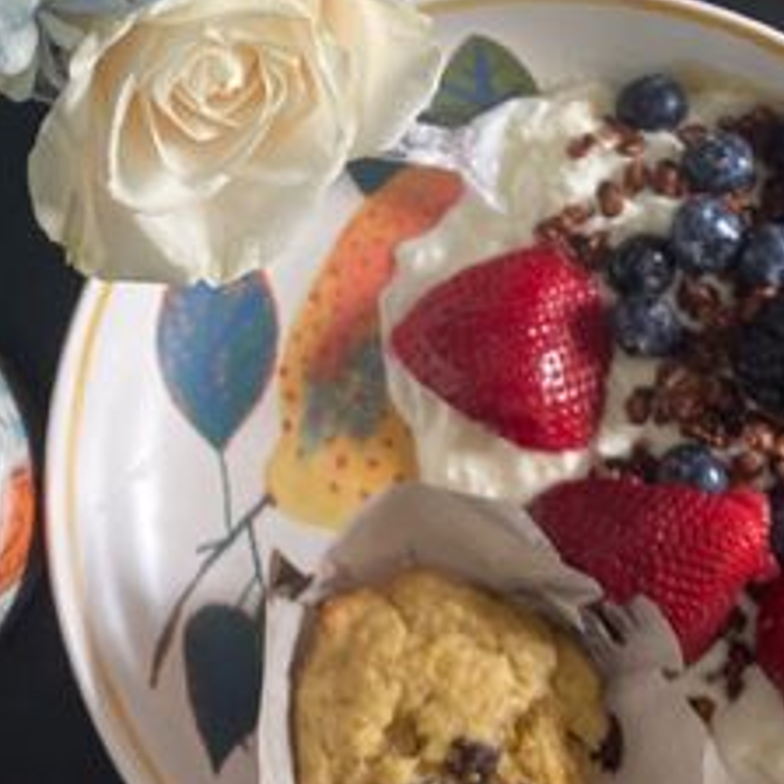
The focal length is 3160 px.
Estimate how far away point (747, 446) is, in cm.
67.7
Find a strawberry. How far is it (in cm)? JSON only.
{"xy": [663, 547], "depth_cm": 65.8}
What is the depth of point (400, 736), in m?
0.660
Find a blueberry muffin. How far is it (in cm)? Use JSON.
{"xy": [442, 743], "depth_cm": 65.4}
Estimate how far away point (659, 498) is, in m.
0.664
